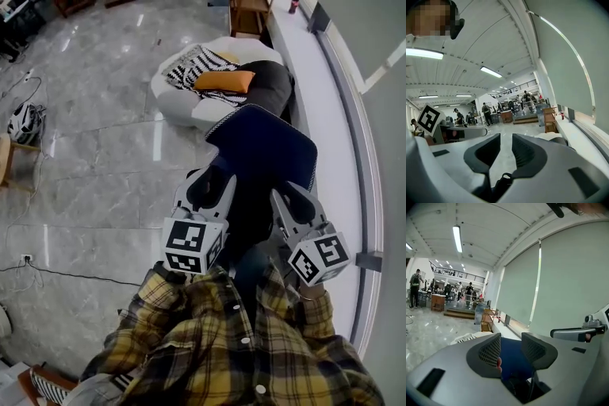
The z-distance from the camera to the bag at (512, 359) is 0.33 m.
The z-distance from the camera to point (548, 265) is 0.70 m.
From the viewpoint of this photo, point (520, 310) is 1.11 m away.
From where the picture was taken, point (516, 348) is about 0.35 m away.
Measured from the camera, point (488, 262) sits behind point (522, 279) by 1.42 m.
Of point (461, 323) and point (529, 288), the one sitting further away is point (461, 323).
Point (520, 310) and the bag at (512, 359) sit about 0.85 m from each other.
